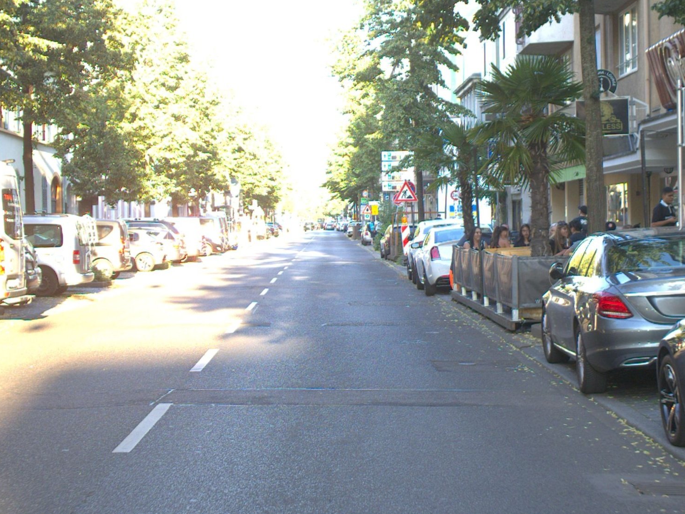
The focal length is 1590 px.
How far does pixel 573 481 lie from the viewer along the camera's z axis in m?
9.86

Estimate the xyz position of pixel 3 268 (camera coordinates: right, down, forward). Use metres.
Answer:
(-5.30, 0.18, 24.85)

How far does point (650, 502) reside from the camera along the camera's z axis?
9.06 m

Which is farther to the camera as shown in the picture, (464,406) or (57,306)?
(57,306)

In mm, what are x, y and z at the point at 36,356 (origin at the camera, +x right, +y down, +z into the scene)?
(-3830, 1237, 19836)

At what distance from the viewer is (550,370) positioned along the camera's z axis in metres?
17.2

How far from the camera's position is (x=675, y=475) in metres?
10.1

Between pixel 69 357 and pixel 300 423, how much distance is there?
24.3 feet

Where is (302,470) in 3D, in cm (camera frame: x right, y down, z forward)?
(-25, 135, 1010)

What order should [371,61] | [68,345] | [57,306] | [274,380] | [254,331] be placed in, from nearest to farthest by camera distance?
[274,380] → [68,345] → [254,331] → [57,306] → [371,61]

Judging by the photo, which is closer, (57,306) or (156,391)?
(156,391)

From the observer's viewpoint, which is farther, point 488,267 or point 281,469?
point 488,267

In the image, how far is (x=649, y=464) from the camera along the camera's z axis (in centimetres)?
1065

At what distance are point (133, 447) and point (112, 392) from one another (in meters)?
3.94

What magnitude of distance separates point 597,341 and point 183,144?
52.0 metres

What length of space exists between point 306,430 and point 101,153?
5595 centimetres

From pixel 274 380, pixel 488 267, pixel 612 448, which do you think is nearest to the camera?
pixel 612 448

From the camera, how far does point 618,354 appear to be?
45.3ft

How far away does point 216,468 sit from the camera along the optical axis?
397 inches

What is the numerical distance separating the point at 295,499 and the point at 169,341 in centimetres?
1275

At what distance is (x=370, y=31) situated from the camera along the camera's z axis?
189 ft

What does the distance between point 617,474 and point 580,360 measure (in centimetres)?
696

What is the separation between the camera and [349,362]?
18.2 metres
